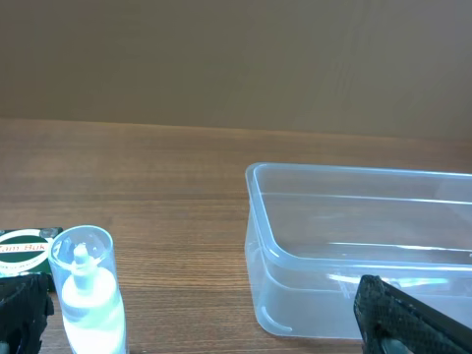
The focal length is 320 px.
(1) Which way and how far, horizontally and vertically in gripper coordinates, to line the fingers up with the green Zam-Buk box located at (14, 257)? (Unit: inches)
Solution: 6.6 inches to the left, then 4.5 inches down.
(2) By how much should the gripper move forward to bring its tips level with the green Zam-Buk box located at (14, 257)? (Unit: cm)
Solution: About 15.0 centimeters.
